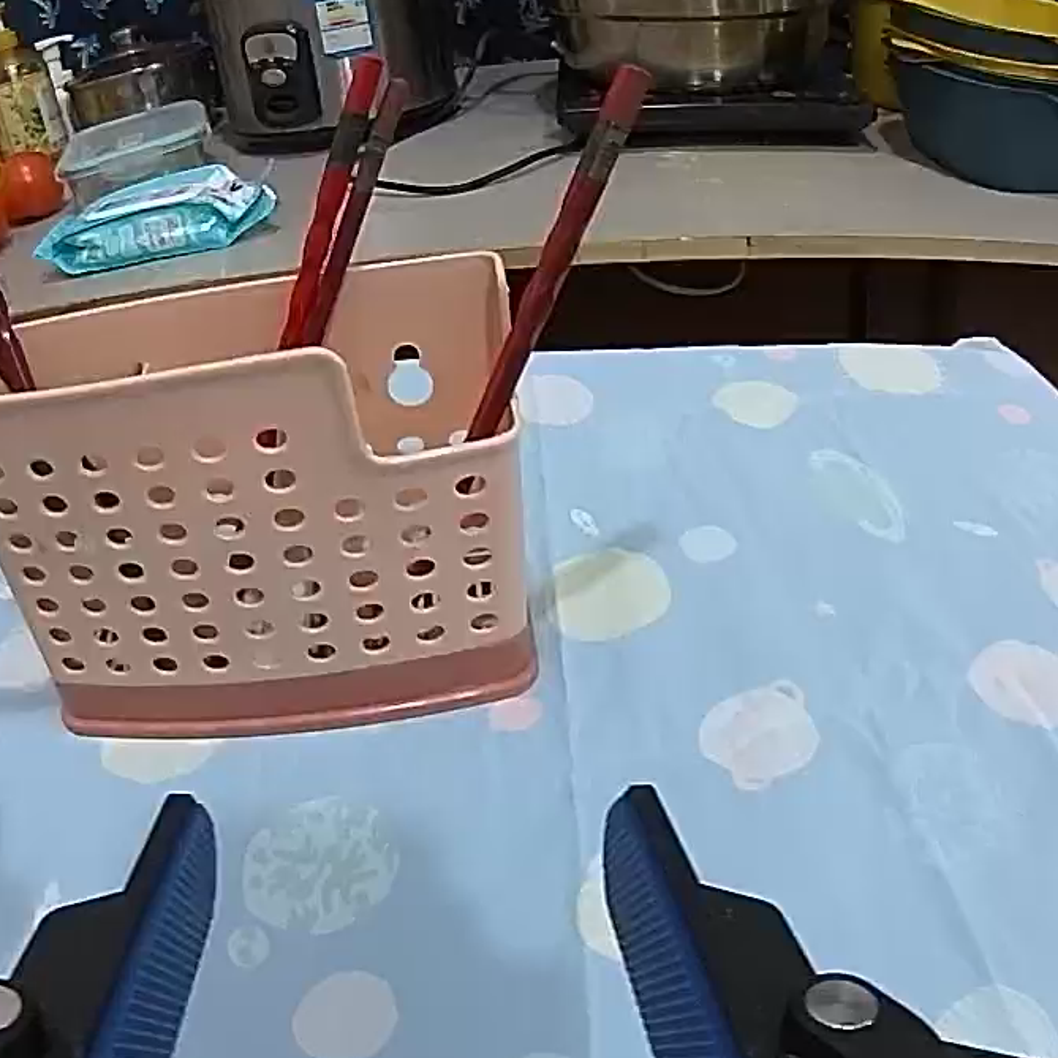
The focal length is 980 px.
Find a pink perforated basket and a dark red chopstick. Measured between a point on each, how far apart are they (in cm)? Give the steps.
Pink perforated basket: pixel (231, 536), depth ≈ 30.8 cm
Dark red chopstick: pixel (627, 87), depth ≈ 27.7 cm
Offset across the image ≈ 18.9 cm
Depth offset = 30.8 − 27.7 = 3.1 cm
Total distance = √(offset across the image² + depth offset²) = √(18.9² + 3.1²) = 19.2 cm
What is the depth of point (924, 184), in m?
0.662
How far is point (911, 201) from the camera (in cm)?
63.5
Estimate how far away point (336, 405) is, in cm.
28.0
